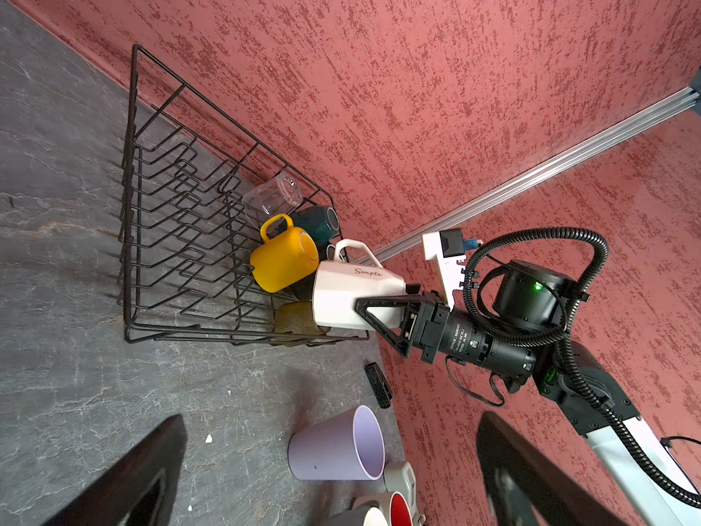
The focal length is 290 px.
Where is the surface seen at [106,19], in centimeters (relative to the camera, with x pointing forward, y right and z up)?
(39.4, -34.7, 32.3)

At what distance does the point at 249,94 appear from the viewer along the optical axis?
523 mm

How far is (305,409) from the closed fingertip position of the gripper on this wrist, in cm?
47.8

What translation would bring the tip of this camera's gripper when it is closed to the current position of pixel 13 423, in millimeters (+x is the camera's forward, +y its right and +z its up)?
(125, -263, -70)

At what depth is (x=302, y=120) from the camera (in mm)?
587

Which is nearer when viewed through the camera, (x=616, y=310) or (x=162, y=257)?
(x=162, y=257)

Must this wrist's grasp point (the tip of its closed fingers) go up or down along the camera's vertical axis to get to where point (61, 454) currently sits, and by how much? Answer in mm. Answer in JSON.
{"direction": "down", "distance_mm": 102}

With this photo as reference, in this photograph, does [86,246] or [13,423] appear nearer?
[13,423]

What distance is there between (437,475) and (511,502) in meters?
0.868

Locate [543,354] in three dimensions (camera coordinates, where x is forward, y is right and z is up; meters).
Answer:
(0.340, 0.209, -0.094)

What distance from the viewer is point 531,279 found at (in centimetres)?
32.4

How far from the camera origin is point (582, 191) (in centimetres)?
85.0

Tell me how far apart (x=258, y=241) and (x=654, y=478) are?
0.593 meters

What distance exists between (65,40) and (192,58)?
0.546 feet

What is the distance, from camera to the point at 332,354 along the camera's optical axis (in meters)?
0.674

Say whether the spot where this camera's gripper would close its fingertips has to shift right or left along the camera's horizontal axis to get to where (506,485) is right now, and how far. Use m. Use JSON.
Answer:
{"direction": "right", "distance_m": 0.050}

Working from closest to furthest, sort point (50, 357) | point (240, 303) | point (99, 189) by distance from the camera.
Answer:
point (50, 357), point (99, 189), point (240, 303)

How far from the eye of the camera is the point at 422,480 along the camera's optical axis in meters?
0.811

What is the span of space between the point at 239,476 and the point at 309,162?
565 millimetres

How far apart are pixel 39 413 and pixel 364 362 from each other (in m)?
0.651

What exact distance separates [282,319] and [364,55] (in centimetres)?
45.0

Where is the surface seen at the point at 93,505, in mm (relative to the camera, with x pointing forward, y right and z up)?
(58, -54, -47)

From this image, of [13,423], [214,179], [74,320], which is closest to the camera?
[13,423]

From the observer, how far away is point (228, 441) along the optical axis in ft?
1.226

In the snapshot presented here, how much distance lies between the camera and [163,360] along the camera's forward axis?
1.113 ft

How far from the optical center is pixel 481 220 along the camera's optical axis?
0.959 meters

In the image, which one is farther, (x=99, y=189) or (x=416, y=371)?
(x=416, y=371)
